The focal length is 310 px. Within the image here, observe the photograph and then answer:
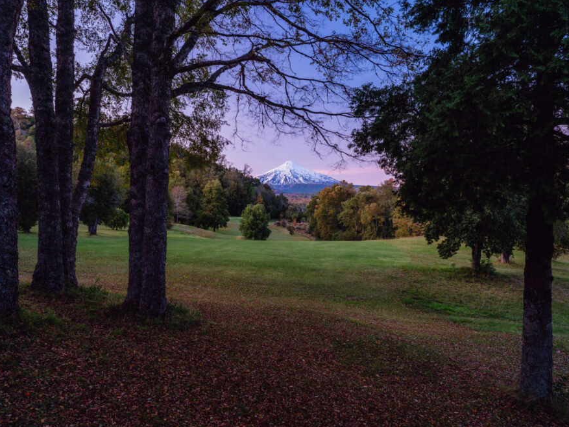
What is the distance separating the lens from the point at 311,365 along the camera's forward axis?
585cm

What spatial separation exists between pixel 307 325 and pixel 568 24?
751 centimetres

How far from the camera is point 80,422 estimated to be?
324cm

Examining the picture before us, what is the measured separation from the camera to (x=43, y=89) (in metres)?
6.97

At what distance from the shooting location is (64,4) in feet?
25.2

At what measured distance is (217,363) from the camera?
17.3ft

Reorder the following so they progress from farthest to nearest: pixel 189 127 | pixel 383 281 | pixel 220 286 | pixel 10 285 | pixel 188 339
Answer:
pixel 383 281
pixel 220 286
pixel 189 127
pixel 188 339
pixel 10 285

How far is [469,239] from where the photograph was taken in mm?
19427

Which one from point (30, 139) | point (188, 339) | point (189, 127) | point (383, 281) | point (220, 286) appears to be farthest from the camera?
point (30, 139)

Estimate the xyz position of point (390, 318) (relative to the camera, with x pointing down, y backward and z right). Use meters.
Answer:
(4.00, -11.99, 3.99)

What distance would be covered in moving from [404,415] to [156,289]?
512 cm

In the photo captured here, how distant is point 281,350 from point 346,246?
29.2 m

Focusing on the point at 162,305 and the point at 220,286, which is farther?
the point at 220,286

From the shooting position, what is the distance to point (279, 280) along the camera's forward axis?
696 inches

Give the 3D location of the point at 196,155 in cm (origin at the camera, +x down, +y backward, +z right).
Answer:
(-223, -1187, -338)

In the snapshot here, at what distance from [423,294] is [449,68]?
15.0 m

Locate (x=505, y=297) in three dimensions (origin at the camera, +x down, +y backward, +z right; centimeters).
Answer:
(451, -1721, 1179)

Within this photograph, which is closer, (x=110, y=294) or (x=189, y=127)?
(x=110, y=294)

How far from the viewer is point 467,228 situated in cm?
1907

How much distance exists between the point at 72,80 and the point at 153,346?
23.4 ft

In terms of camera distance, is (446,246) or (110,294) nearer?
(110,294)

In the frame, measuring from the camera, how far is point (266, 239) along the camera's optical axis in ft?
175

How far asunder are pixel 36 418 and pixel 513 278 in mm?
25535
